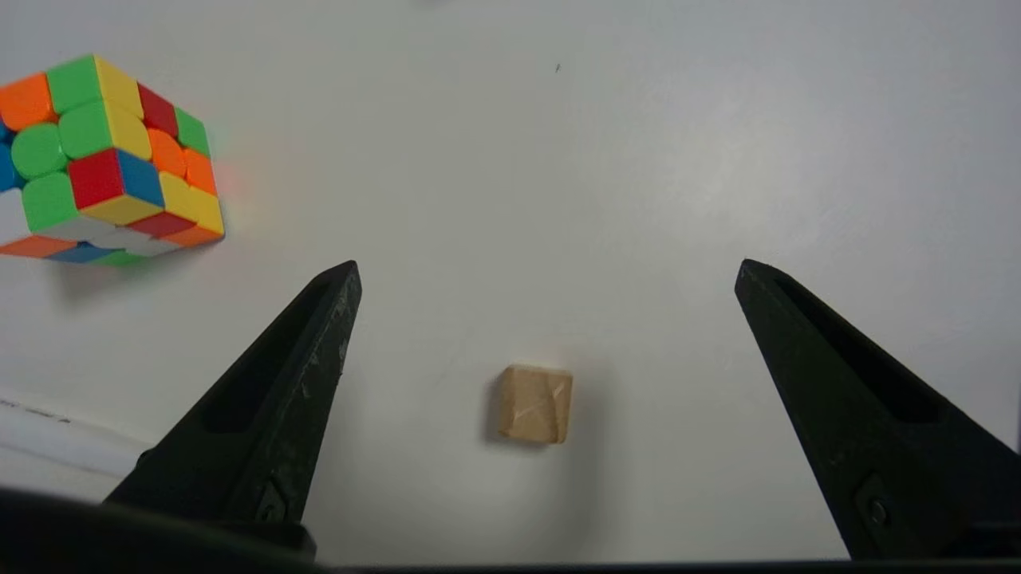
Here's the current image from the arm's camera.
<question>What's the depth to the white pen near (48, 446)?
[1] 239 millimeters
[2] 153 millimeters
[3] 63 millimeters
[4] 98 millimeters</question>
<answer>[1] 239 millimeters</answer>
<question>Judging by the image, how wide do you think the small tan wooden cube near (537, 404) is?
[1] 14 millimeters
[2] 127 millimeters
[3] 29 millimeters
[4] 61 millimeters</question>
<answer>[3] 29 millimeters</answer>
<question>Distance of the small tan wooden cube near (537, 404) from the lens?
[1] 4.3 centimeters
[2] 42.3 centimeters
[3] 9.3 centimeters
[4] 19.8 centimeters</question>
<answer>[4] 19.8 centimeters</answer>
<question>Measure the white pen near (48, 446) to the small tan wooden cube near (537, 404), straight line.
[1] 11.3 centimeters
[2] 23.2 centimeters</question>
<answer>[2] 23.2 centimeters</answer>
